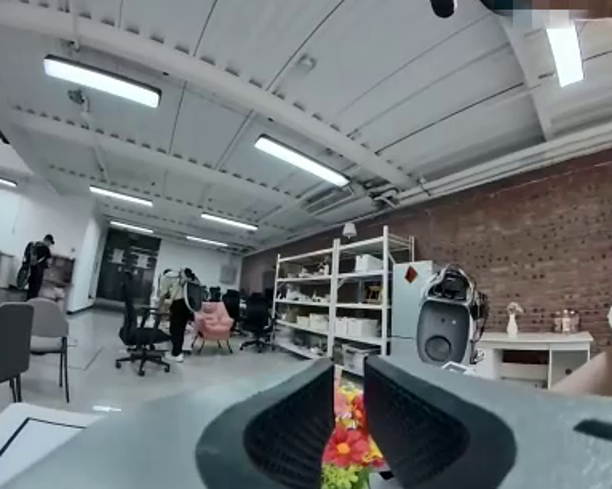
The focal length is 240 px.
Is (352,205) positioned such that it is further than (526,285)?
Yes

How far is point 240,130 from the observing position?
2849mm

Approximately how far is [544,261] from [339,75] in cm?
281.6

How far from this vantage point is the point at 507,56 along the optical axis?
1.240 meters

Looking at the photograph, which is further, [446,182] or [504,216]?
[446,182]

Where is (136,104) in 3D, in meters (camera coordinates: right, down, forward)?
(-2.079, -1.632, 2.420)

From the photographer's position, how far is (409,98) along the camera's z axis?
1.999 m

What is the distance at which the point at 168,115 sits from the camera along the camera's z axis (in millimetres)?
2638

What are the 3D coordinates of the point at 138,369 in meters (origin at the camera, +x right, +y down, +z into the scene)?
(-2.070, 1.499, 2.528)

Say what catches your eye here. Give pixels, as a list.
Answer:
- flowers (345, 443)

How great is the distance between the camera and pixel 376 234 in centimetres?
402.7

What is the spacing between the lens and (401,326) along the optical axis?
8.422 ft

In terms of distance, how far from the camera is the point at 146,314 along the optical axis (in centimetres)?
291.5

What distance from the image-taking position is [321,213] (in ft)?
14.771

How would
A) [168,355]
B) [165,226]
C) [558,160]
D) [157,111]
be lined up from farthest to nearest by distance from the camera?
[165,226], [168,355], [157,111], [558,160]

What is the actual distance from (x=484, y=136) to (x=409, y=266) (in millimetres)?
1814

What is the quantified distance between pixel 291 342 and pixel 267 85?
4.406 metres

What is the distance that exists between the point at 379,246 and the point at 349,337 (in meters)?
1.359
